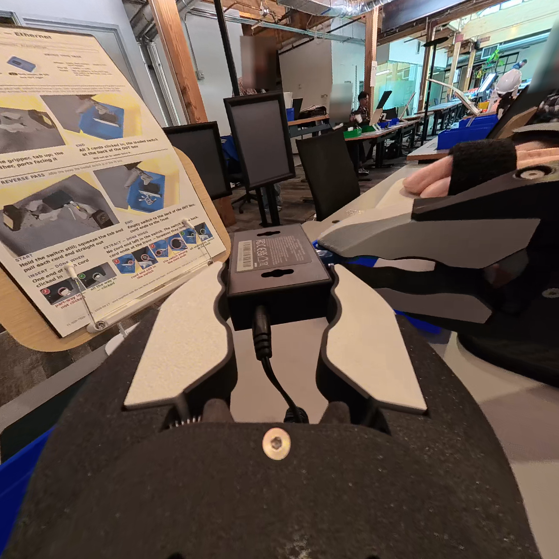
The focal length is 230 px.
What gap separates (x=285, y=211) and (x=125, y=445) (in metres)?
3.579

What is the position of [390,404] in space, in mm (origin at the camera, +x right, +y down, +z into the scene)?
(29, 33, 61)

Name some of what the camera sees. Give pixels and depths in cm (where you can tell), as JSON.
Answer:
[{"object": "black power cord", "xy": [263, 332]}, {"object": "plug", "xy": [325, 253], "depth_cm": 14.4}, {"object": "black switch", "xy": [272, 257], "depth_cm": 14.0}, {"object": "wooden stand", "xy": [204, 198], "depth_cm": 46.0}]

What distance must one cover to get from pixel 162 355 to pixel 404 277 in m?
0.128

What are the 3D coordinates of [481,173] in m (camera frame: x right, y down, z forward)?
(0.099, -0.052, 0.115)

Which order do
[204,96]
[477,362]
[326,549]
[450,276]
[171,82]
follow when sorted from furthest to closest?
[204,96], [171,82], [477,362], [450,276], [326,549]

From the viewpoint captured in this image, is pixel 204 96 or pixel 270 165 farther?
pixel 204 96

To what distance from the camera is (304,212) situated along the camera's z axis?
3.340 meters

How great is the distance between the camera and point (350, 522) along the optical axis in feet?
0.130

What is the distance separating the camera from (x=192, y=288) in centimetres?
10.3

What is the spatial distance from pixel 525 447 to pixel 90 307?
1.847 feet

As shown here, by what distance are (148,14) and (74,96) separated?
13.933 ft

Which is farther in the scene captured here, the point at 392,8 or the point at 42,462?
the point at 392,8

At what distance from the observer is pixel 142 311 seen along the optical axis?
946 mm

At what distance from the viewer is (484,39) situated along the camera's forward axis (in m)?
4.746

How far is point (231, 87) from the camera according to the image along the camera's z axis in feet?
15.522

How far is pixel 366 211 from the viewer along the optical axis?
12.5 cm

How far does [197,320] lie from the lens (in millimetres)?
86
